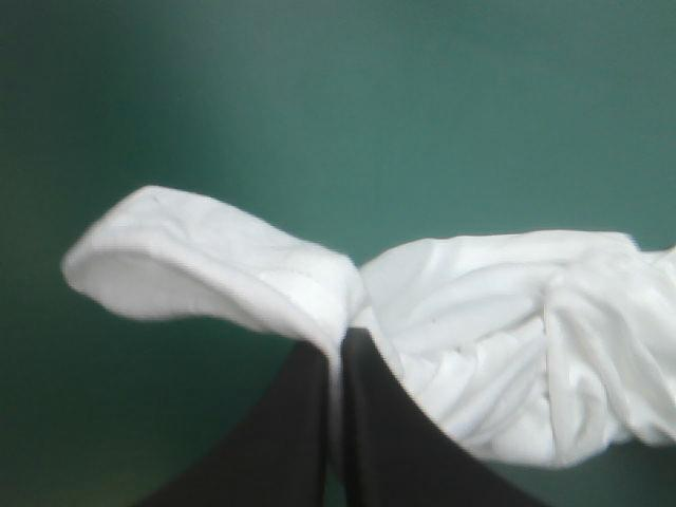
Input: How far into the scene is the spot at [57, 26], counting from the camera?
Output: 40.6 cm.
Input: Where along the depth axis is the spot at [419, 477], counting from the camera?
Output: 6.4 cm.
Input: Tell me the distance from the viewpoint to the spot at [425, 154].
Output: 38.6 cm.
